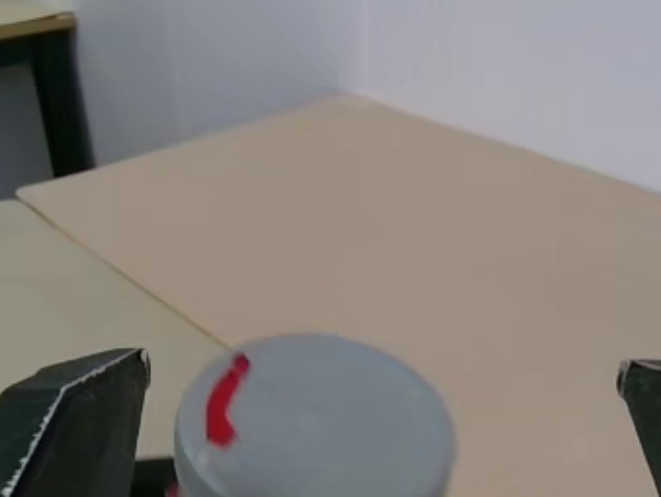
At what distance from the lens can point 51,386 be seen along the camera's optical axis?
0.252 ft

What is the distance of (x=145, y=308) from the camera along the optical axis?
0.504 meters

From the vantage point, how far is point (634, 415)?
10.0 cm

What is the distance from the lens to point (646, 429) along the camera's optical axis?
0.096 m

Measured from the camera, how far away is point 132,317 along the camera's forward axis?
1.615 feet

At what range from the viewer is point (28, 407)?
72 millimetres

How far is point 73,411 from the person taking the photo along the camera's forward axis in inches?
2.91

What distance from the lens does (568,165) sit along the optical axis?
0.734 meters

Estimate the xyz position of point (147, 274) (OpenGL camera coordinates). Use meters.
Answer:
(-0.129, -0.019, -0.542)

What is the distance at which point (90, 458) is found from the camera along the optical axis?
3.06 inches
